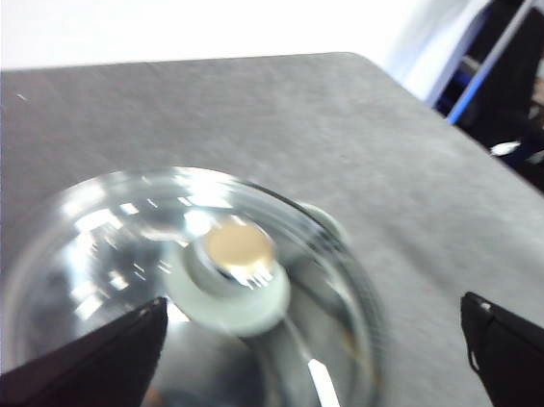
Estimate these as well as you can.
Would moving the gripper 1.7 inches in its pointing direction leave it still before the knob at (238, 272)? Yes.
How far ahead, along the approach direction, is the lid at (182, 308) from the gripper fingers in inches? Just the number. 3.7
Could you work out how far sideways the hand needs to shift to line up with the knob at (238, 272) in inches? Just the number. Count right as positive. -1.6
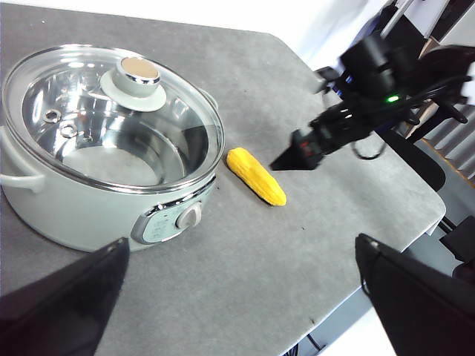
Would moving the gripper 7 inches in its pointing direction leave it still before the lid at (111, 119)? Yes.
How far ahead, along the approach direction, is the pot at (104, 192) from the gripper fingers in inches? Just the number. 6.7
Could you work out how far sideways the hand needs to shift to line up with the lid at (111, 119) in inches? Just the number. Use signs: + is right. -7.2
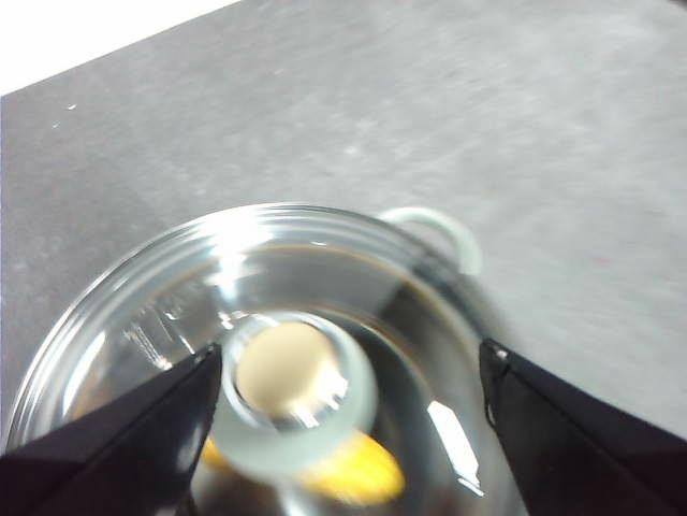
Would moving the gripper 3 inches in its pointing direction leave it still before the corn at (360, 473)? Yes.
How far ahead, along the approach direction, is the knob at (291, 392) from the gripper fingers in inches? Just the number. 1.6
Could you work out how far sideways the hand needs to shift to line up with the knob at (291, 392) in inches? Just the number. Positive means right. -0.9
